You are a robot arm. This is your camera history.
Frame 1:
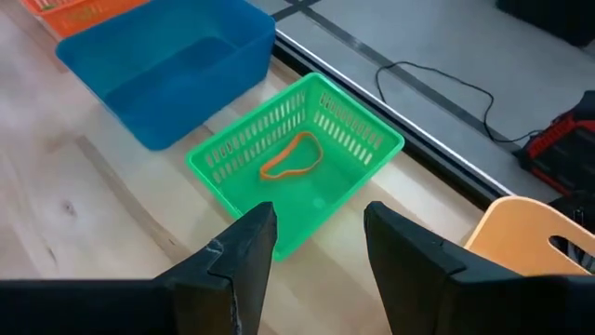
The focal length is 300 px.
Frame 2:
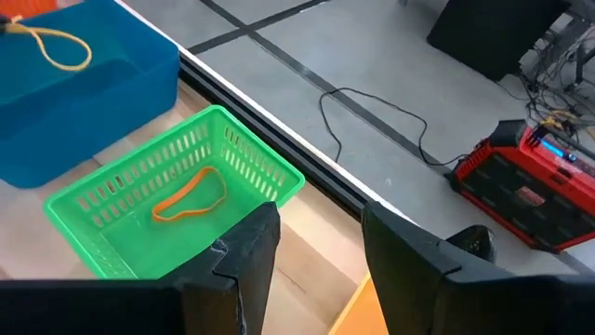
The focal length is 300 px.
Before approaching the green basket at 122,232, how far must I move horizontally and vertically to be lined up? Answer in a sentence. To line the gripper up with the green basket at 122,232, it should move 6.1 inches left and 3.3 inches down.
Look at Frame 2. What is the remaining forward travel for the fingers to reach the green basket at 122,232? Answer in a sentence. Counting only the direction the gripper points, the green basket at 122,232 is ahead of the jaw tips by 4.6 inches.
